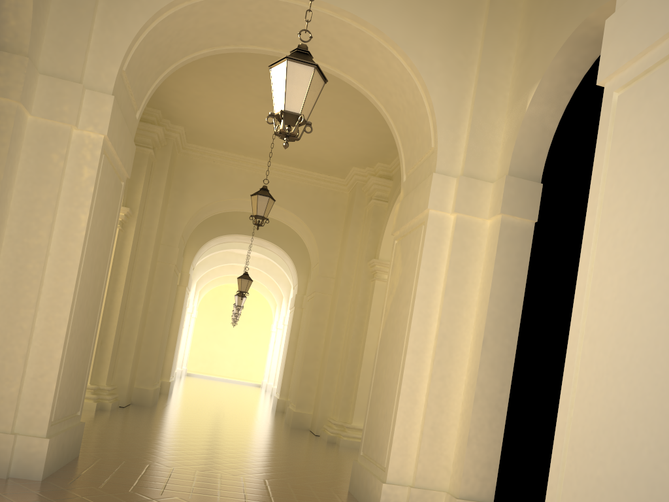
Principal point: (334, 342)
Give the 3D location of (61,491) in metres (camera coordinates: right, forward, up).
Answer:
(-2.60, 5.44, -1.42)

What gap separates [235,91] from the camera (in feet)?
36.3

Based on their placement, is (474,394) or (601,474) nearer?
(601,474)

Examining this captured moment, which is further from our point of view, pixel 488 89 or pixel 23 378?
pixel 488 89

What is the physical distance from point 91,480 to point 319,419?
26.7ft

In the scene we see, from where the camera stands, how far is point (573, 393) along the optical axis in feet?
11.0

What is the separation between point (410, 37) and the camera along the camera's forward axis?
6595mm

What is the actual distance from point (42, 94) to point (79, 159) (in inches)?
26.8

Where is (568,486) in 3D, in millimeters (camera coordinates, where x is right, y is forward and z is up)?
(1313, 3208, -809)

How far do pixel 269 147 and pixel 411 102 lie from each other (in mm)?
7150

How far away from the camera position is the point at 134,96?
680 centimetres

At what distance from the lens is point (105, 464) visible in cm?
692

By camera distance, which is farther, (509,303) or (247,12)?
(247,12)

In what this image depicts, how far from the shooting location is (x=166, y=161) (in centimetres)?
1334

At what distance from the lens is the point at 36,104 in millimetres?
5696

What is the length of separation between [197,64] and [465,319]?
23.6 feet

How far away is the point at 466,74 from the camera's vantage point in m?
6.71

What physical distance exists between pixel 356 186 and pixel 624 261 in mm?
11741

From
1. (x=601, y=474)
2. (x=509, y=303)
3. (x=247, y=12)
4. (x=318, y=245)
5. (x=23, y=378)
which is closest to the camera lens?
(x=601, y=474)

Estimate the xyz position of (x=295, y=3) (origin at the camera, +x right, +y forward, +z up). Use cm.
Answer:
(-44, 655, 387)

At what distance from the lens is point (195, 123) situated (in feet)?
42.4

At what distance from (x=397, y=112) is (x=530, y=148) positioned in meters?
2.02

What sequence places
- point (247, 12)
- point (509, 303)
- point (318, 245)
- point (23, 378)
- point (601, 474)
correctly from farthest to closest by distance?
point (318, 245) > point (247, 12) > point (509, 303) > point (23, 378) > point (601, 474)
